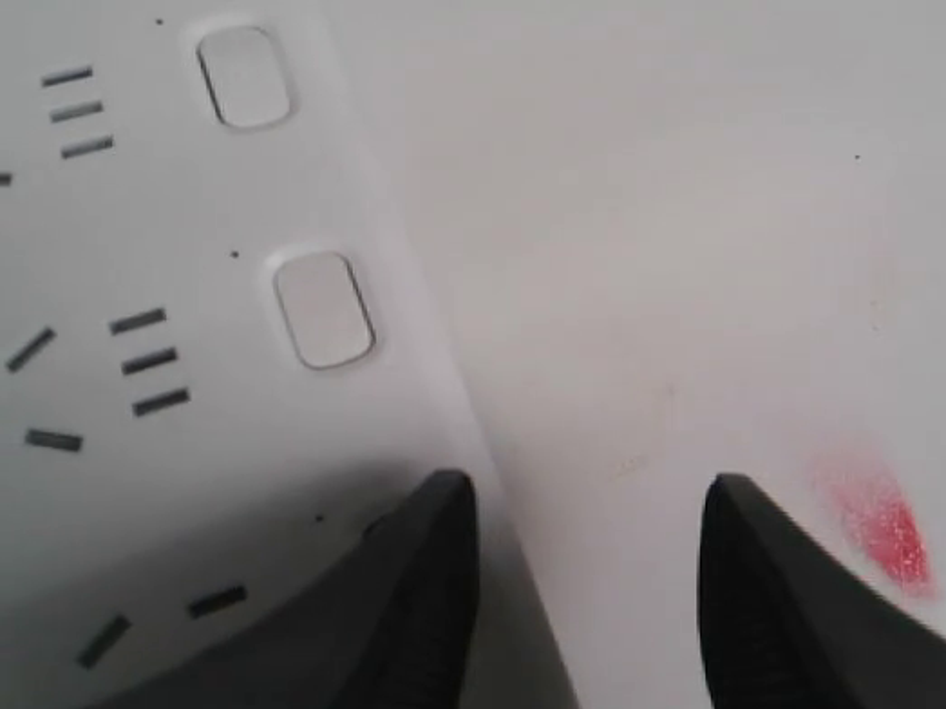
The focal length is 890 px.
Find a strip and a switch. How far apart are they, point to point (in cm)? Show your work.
Strip: at (114, 630), depth ~ 11.9 cm
Switch: at (239, 56), depth ~ 14.5 cm
Offset in the image plane ~ 8.4 cm
Depth offset = 14.5 - 11.9 = 2.6 cm
Total distance = sqrt(offset in the image plane**2 + depth offset**2) = sqrt(8.4**2 + 2.6**2) = 8.8 cm
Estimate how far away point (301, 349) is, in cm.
13.3
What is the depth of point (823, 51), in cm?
20.1
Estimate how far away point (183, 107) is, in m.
0.14
